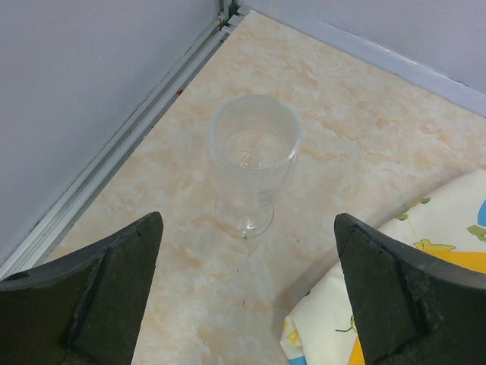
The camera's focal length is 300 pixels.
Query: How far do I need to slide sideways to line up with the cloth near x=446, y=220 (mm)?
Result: 213 mm right
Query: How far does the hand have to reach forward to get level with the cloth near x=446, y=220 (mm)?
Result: 93 mm
